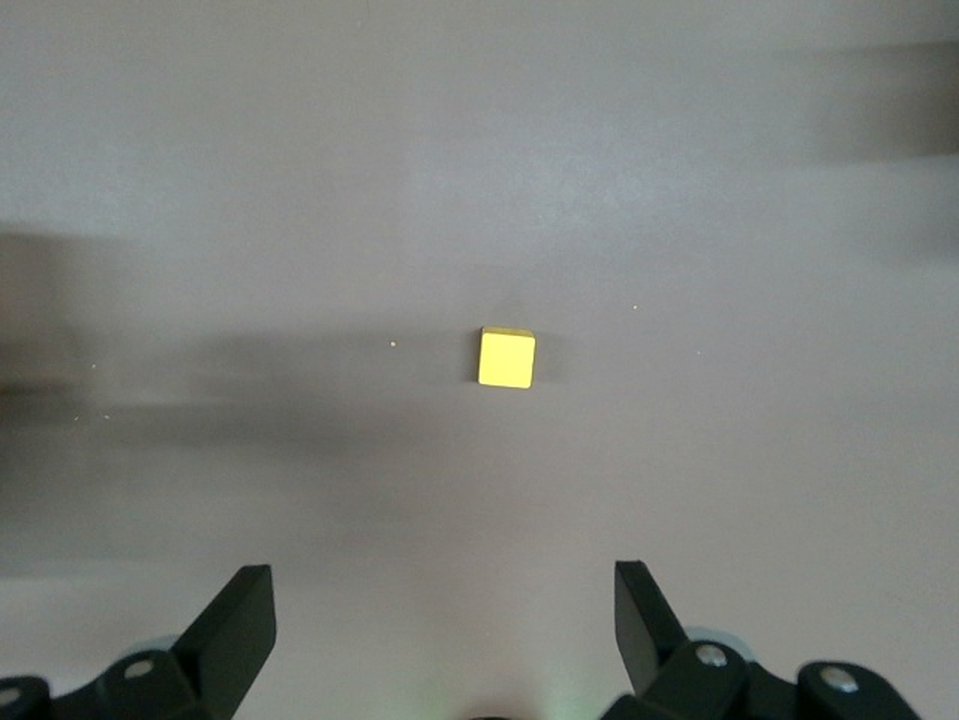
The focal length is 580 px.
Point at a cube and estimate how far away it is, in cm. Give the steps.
Position in the image: (505, 356)
Edge pixels: (504, 387), (509, 329)
Apparent span = √((509 − 504)² + (387 − 329)²) = 58 px
Actual span ≈ 5.5 cm
Depth = focal length × actual span ÷ apparent span = 580 × 5.5 ÷ 58 = 55.0 cm
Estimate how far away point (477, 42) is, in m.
0.530
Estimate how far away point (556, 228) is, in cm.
56.5
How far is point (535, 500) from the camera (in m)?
0.625
